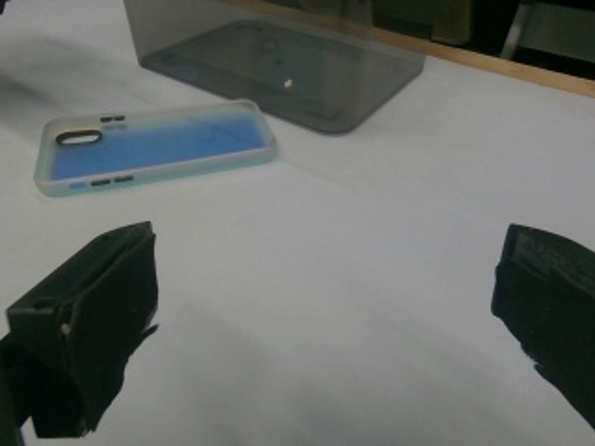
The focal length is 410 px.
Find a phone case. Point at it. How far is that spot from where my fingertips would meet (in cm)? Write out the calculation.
Where the fingertips would meet: at (315, 246), depth ~ 11.2 cm
Phone case: at (112, 151), depth ~ 27.0 cm
Ahead = object depth - fingertip depth = 27.0 - 11.2 = 15.8 cm
Right of the fingertips ~ -12.3 cm
Down from the fingertips ~ -5.4 cm
Total distance = sqrt(ahead**2 + right**2 + down**2) = sqrt(15.8**2 + (-12.3)**2 + (-5.4)**2) = 20.7 cm
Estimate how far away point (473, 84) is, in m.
0.352
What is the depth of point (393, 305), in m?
0.183
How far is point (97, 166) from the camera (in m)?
0.257
